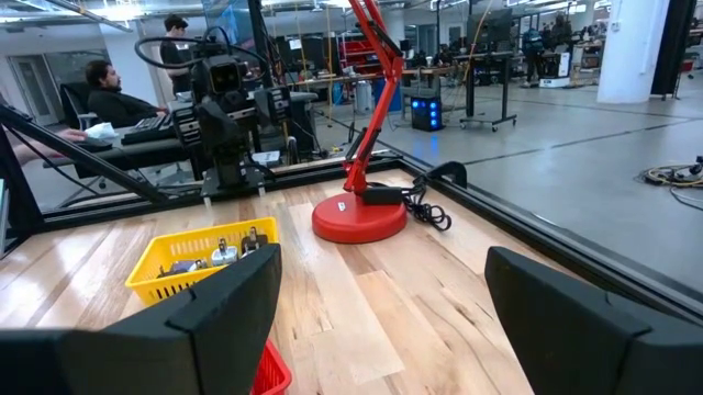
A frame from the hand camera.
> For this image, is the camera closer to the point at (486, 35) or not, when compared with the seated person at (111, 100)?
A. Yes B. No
B. No
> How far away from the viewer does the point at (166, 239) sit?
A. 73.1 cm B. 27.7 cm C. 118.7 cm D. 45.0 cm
D. 45.0 cm
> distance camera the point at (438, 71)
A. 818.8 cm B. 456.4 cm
B. 456.4 cm
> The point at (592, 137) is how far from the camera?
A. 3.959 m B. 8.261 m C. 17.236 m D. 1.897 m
A. 3.959 m
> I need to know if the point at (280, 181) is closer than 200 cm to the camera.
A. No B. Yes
B. Yes
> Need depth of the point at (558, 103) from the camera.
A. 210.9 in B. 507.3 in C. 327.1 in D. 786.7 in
A. 210.9 in
